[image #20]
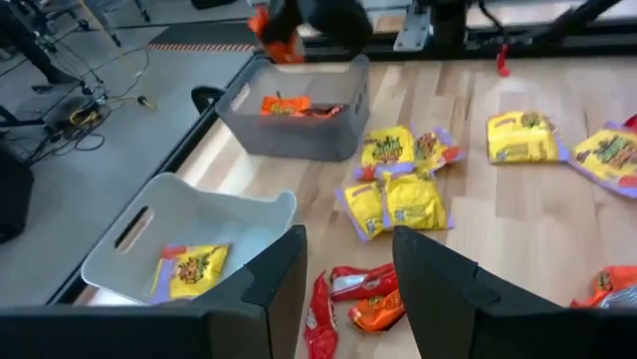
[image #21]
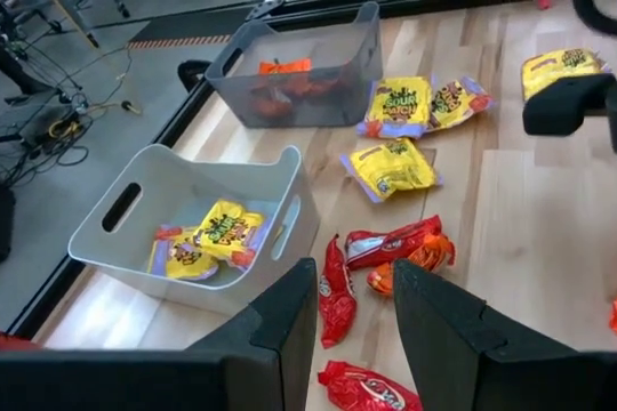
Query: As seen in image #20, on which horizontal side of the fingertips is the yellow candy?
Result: right
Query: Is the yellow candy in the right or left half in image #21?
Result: right
